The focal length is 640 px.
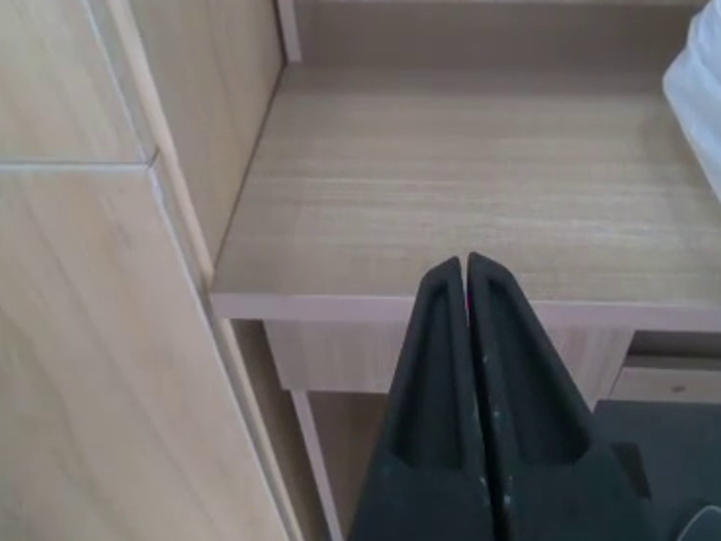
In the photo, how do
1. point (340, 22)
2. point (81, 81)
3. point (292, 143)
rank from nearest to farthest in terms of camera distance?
point (81, 81), point (292, 143), point (340, 22)

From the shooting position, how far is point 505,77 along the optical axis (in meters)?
0.627

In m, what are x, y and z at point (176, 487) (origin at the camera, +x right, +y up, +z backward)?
(-0.195, -0.233, -0.664)

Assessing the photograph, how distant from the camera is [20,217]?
1.327 ft

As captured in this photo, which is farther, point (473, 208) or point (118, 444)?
point (118, 444)

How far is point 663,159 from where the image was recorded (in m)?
0.533

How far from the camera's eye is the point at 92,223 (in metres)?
0.406

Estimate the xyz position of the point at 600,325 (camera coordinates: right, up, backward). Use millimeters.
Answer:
(170, -41, -438)

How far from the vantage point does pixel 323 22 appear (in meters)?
0.712

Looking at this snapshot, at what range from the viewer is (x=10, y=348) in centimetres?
50.1

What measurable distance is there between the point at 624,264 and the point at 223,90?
0.320m

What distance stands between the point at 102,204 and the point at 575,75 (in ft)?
1.510

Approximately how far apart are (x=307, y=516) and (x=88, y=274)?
1.562ft

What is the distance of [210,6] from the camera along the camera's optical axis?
44.1cm

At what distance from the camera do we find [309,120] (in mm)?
588

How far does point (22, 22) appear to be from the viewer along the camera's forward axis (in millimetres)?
316

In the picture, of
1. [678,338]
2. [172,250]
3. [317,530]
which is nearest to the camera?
[172,250]

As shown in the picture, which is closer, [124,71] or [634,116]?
[124,71]

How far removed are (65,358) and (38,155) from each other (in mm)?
199

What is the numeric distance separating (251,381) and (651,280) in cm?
33.0

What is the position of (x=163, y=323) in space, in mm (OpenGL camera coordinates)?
(-146, -42, -472)

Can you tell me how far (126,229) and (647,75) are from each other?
51.1 centimetres

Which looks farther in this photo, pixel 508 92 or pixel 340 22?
pixel 340 22
